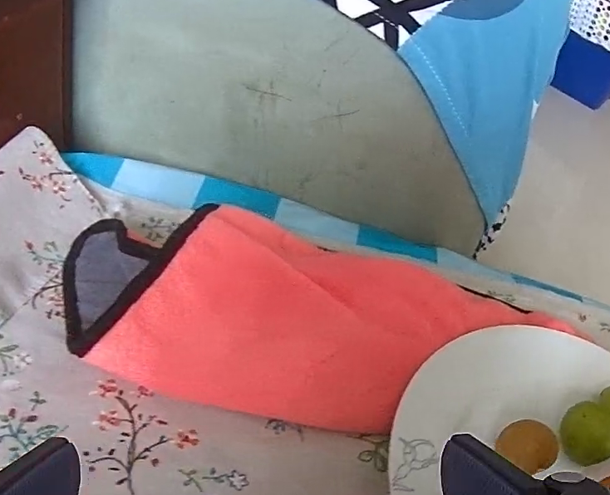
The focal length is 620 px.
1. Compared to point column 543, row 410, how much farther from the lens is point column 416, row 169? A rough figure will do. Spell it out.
nine centimetres
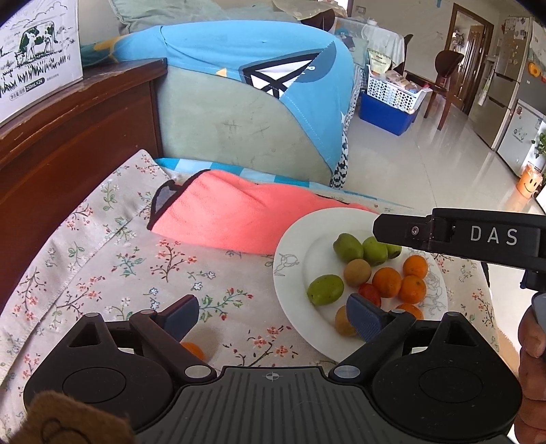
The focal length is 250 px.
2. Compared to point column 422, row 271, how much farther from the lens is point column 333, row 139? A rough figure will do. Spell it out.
eleven centimetres
